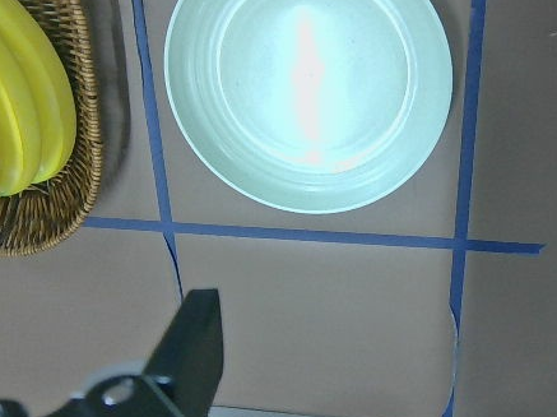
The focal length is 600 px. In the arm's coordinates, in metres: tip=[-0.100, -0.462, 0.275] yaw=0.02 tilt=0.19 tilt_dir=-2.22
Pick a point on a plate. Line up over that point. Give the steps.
Plate: pixel (310, 69)
Where the gripper would land: (424, 81)
Gap right in the picture ~ -0.079 m
Gap up in the picture ~ 0.007 m
Picture right, in the arm's axes = (cos(yaw), sin(yaw)) = (cos(0.02), sin(0.02)) = (1.000, 0.020)
Picture up, in the arm's axes = (-sin(yaw), cos(yaw)) = (-0.020, 1.000)
Move = gap right * picture right + gap up * picture up = -0.079 * (1.000, 0.020) + 0.007 * (-0.020, 1.000) = (-0.079, 0.005) m
New position = tip + move = (-0.100, -0.462) + (-0.079, 0.005) = (-0.179, -0.457) m
Distance to move = sqrt((-0.079)**2 + 0.005**2) = 0.079 m
Lined up to begin with (within 0.02 m)? 0.079 >= 0.02, so no
